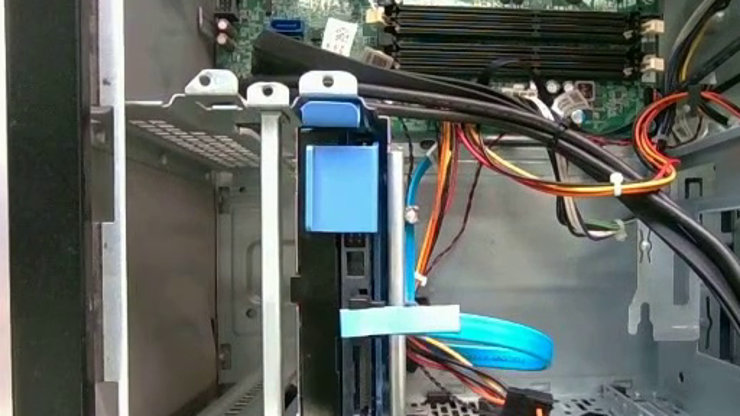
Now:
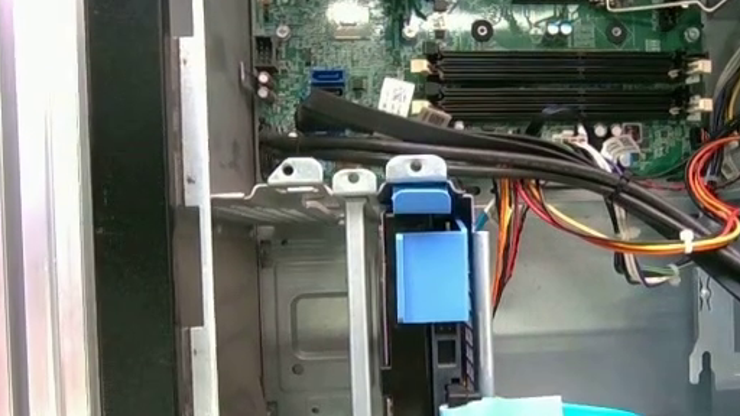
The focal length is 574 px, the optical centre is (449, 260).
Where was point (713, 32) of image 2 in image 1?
out of view
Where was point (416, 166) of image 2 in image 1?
[329, 82]
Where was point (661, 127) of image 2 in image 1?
[615, 88]
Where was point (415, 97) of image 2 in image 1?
[371, 49]
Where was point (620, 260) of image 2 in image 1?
[562, 209]
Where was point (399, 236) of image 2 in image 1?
[309, 147]
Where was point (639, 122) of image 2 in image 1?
[593, 81]
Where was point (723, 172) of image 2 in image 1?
[676, 134]
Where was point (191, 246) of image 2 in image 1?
[105, 145]
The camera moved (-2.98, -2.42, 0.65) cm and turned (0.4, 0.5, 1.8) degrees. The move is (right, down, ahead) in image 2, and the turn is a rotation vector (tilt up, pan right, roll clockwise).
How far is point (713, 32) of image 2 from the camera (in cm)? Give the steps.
Match in image 1: out of view, so can't triangulate
Depth ≈ 32.9 cm
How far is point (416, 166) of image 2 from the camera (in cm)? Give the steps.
Match in image 1: (329, 82)
Lens distortion: small
Corrected for the turn = (329, 82) rotated by (-0.4, -0.5, -1.8) degrees = (319, 90)
Shift in x = 319 − 416 = -97 px
Pixels from centre = 319 − 449 = -130 px
Depth = (focal length × move right − pixels from centre × move ahead) / shift = (574 × (-2.98) − (-130) × 0.65) / (-97) = (-1710.52 − (-84.5)) / (-97) = -1626.02 / (-97) = 16.8 cm
